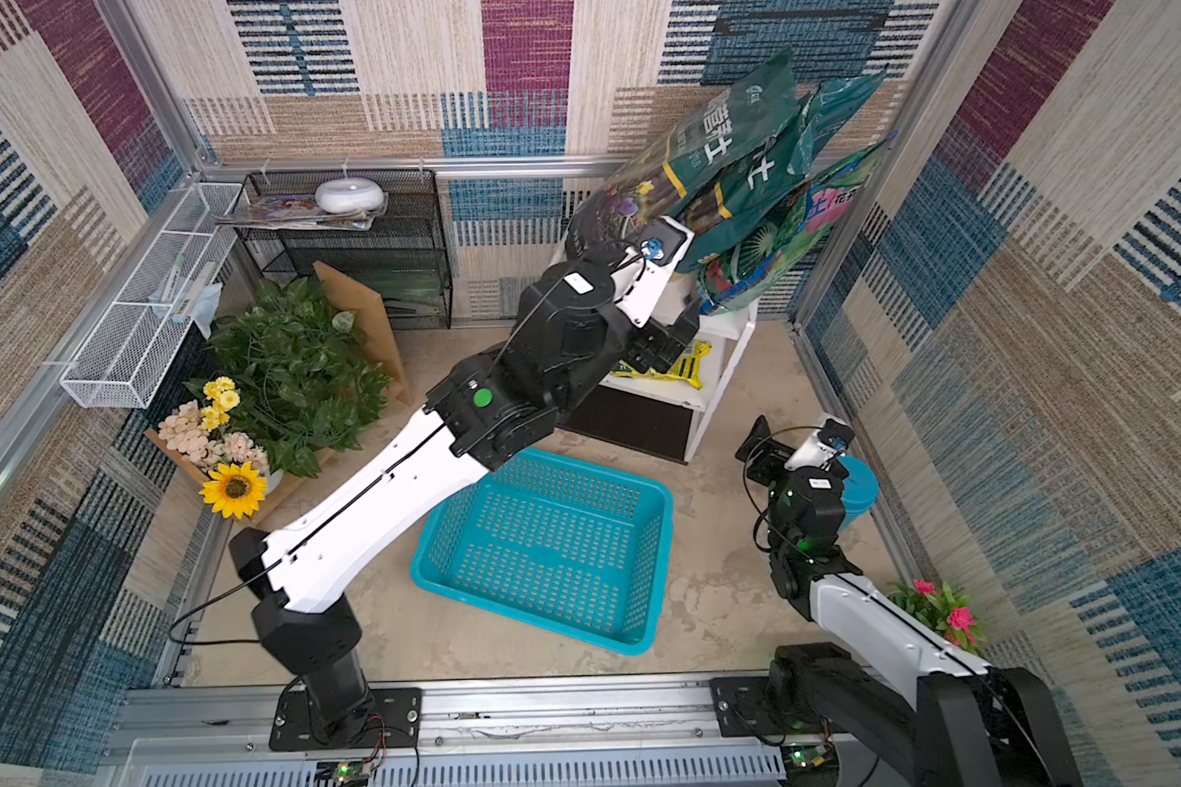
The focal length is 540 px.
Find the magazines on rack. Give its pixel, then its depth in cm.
(293, 210), 92.7 cm
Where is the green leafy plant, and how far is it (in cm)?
(285, 355), 83.8 cm
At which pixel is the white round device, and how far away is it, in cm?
(347, 195), 87.8 cm
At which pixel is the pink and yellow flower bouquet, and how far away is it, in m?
(198, 430), 0.756 m
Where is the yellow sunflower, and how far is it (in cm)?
(233, 490), 71.2 cm
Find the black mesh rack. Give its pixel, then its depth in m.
(404, 256), 1.129 m
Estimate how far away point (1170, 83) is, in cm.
54.6
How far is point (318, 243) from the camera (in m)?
1.09
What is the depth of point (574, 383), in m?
0.45
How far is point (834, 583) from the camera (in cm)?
60.6
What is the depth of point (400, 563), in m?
0.79
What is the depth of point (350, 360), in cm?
90.1
